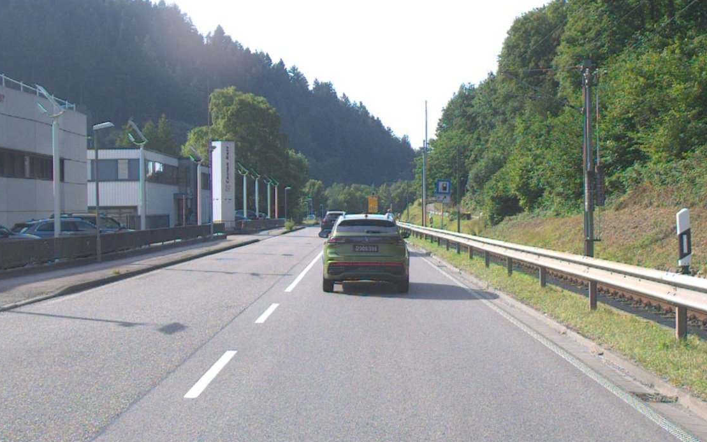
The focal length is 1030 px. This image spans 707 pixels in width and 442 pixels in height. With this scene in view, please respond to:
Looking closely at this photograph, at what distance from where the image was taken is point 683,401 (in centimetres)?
859

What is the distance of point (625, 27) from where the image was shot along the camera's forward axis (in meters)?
70.9

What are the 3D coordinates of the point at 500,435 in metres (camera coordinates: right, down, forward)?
(1.02, 1.42, 7.16)

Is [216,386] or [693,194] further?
[693,194]

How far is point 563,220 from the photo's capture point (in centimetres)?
6432

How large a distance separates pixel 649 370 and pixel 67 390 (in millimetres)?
5366

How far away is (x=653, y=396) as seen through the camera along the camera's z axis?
28.9ft

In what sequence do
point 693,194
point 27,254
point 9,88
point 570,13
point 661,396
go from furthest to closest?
point 570,13 → point 9,88 → point 693,194 → point 27,254 → point 661,396

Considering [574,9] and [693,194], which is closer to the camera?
[693,194]

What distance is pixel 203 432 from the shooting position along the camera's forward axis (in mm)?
7170

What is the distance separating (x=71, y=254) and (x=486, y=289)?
11.9 meters

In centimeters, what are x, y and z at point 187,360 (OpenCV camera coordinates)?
(-173, 138, 1082)

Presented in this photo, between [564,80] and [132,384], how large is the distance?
229 feet

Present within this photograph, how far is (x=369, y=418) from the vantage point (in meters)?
7.84

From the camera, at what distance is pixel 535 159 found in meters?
77.2

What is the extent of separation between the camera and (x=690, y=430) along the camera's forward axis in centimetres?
735

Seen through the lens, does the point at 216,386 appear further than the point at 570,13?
No

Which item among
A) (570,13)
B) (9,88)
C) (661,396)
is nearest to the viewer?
(661,396)

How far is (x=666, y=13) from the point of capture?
7100 centimetres

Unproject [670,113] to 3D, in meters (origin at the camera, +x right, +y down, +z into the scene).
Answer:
(15.11, -4.85, 48.64)

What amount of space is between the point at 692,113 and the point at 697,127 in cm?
277

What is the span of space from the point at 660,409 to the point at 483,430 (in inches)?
70.3

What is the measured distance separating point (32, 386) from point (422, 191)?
140 ft
